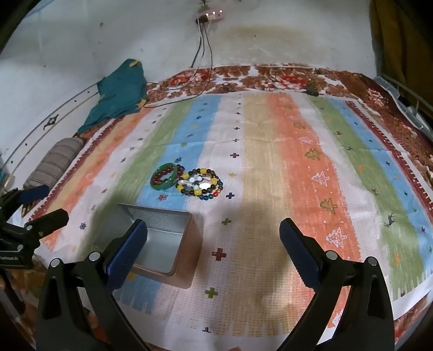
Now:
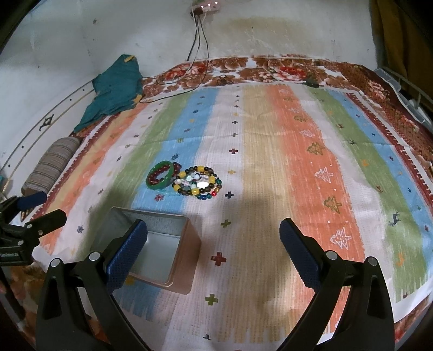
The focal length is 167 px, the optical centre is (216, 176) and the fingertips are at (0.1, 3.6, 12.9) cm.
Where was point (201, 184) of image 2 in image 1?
[203, 185]
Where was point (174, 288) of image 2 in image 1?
[175, 282]
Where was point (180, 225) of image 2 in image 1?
[182, 223]
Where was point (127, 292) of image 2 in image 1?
[128, 286]
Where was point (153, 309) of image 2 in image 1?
[153, 303]
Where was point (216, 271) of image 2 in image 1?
[216, 266]
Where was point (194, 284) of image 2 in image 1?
[194, 278]
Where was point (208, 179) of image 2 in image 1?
[210, 181]
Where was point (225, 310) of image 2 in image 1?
[225, 303]
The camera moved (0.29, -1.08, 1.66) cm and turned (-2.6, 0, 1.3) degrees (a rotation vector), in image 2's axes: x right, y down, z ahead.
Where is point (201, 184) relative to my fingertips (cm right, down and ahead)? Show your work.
In image 1: (203, 185)
Lens distortion: small
Without the rotation = (203, 185) rotated by (2.6, 0, -1.3) degrees = (203, 178)
Shift in y = 178 - 184 = -6 px, too small to triangulate
Depth ≈ 30.6 cm
Right of the camera = (x - centre x) * depth / focal length = (201 - 216) * 30.6 / 167 = -2.7 cm
Down from the camera = (y - centre y) * depth / focal length = (184 - 176) * 30.6 / 167 = 1.5 cm
Offset = (right, down, depth) - fingertips = (-2.7, 1.5, 30.6) - (0.1, 3.6, 12.9) = (-2.8, -2.1, 17.7) cm
Would the fingertips close on that exact spot? no
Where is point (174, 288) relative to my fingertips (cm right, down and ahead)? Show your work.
In image 1: (175, 282)
Lens distortion: too large to triangulate
Depth ≈ 15.6 cm
Right of the camera ≈ -4.8 cm
Down from the camera ≈ 12.9 cm
Offset = (right, down, depth) - fingertips = (-4.8, 12.9, 15.6) - (0.1, 3.6, 12.9) = (-4.9, 9.3, 2.7) cm
Would the fingertips close on that exact spot? no
